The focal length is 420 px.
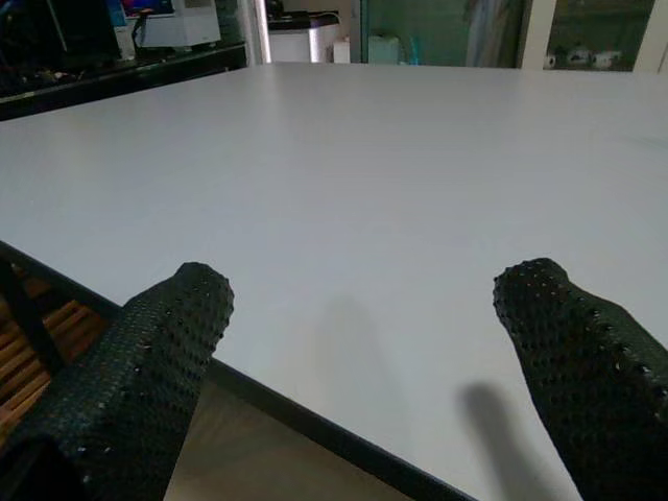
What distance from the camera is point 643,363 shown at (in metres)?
0.06

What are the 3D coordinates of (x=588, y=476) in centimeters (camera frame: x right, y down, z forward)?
(4.4, 4.0, 7.2)

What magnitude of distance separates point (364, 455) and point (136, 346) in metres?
0.10

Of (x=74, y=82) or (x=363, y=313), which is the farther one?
(x=74, y=82)

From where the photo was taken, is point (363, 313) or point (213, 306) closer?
point (213, 306)

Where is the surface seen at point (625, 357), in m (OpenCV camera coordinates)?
(0.045, 0.017, 0.065)

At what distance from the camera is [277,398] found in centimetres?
15.2

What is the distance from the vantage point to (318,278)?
0.661 ft

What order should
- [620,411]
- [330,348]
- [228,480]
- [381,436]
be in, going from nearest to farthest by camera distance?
[620,411] → [381,436] → [330,348] → [228,480]

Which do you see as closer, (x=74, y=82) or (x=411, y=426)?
(x=411, y=426)

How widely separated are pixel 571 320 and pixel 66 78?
1046mm

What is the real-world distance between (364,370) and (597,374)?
9.3cm

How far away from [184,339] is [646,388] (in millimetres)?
75

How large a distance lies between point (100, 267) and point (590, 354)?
0.759 feet

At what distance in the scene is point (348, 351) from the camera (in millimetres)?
161

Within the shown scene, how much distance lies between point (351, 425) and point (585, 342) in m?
0.08

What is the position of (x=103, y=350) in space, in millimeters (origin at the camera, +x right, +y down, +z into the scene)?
(-35, 16, 64)

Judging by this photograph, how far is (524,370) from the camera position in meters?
0.09

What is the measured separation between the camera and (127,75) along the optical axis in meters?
0.88

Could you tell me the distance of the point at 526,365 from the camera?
0.09 meters

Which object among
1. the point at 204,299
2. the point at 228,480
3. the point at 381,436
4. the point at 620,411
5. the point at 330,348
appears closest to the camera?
the point at 620,411

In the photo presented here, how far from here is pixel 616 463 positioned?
0.219 feet

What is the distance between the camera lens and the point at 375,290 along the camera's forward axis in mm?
192
